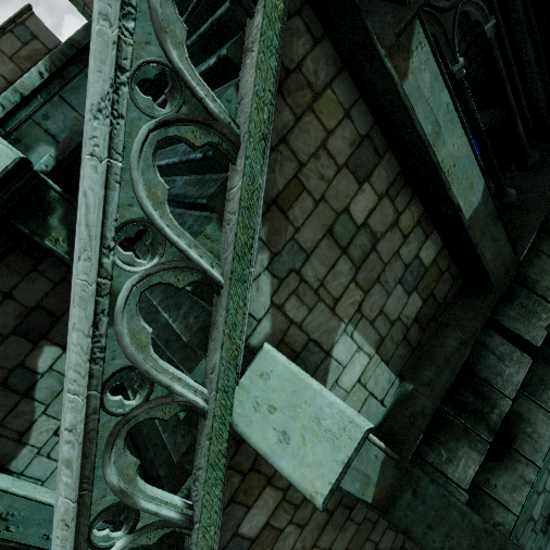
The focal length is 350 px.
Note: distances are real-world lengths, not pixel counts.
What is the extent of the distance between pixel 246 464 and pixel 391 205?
3124 mm

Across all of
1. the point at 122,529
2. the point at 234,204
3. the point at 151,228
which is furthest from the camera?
the point at 122,529

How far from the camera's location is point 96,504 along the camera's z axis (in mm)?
2714

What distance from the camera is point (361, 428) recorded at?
3.03 meters

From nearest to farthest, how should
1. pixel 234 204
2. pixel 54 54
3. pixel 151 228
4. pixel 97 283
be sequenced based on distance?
pixel 97 283 < pixel 151 228 < pixel 234 204 < pixel 54 54

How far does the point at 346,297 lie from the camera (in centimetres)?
387

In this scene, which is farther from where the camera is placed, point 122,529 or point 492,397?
point 492,397

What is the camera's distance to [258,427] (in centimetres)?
313

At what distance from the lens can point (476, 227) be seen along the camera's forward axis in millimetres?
4243

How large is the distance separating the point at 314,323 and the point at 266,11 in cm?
280

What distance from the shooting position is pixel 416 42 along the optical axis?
3.06 metres

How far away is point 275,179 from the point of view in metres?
3.04

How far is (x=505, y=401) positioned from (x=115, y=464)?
4.55 meters

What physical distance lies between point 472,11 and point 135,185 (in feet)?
15.0

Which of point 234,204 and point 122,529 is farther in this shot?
point 122,529

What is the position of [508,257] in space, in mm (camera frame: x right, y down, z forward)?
(3111, -261, 4827)

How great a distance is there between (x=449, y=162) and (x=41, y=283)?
5062 millimetres

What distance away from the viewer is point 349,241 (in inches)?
146

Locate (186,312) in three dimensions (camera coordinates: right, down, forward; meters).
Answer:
(-0.84, 0.34, 3.27)

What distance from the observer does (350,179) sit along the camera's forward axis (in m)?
3.53

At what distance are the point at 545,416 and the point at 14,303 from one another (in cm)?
678

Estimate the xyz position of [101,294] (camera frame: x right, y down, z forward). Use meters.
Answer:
(-1.19, 0.12, 2.34)

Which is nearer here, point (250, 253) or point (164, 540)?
point (250, 253)
